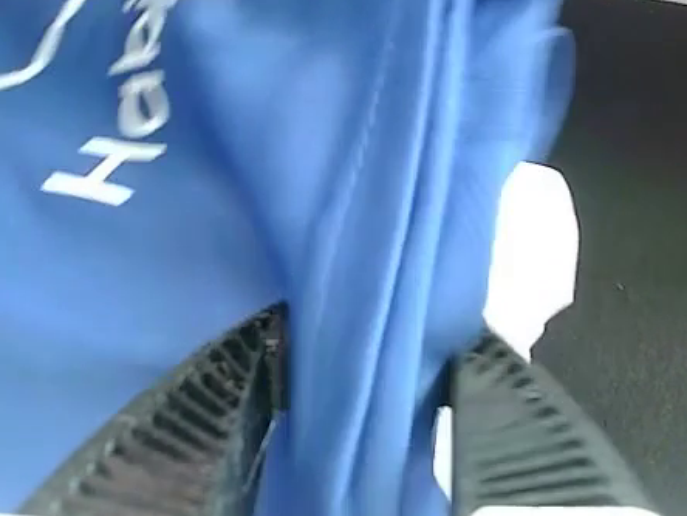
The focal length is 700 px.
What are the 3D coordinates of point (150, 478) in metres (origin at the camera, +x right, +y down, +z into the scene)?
(-0.024, 0.027, 0.090)

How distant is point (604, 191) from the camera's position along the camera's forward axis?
31.9 centimetres

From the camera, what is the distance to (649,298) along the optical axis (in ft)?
1.028

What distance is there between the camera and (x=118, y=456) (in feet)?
0.306

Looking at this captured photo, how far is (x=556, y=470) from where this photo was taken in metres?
0.091

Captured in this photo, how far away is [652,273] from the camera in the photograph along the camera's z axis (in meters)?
0.317

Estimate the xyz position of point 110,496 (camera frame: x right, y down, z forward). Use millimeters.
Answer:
(-28, 29, 87)

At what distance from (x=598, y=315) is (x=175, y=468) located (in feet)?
0.807

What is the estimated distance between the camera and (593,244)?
0.310m

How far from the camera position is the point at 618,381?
29.6cm

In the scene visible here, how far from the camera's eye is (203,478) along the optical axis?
91 millimetres

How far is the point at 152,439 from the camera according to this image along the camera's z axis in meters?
0.096

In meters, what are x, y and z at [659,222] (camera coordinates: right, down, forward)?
(0.145, -0.017, 0.326)
